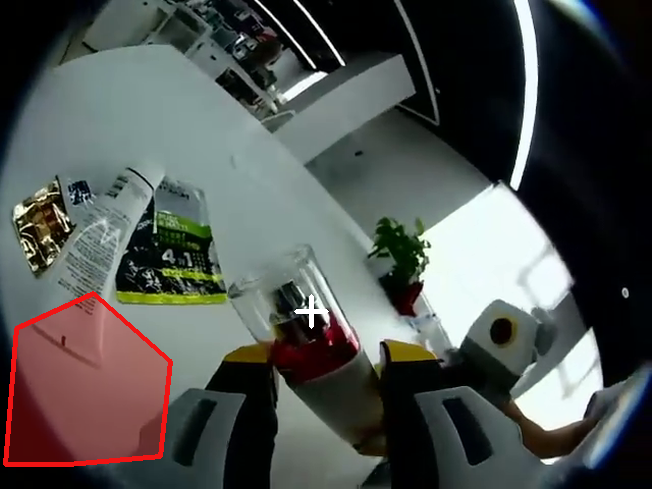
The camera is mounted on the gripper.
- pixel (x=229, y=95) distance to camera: 0.67 metres
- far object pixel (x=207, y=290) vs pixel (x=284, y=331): pixel (x=207, y=290)
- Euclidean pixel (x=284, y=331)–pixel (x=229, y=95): 0.97 metres
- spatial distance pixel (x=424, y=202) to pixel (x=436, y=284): 1.09 metres
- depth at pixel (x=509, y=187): 2.12 metres
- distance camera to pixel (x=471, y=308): 2.01 metres
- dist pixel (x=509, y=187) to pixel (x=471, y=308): 1.72 metres
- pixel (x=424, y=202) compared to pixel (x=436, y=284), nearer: pixel (x=436, y=284)
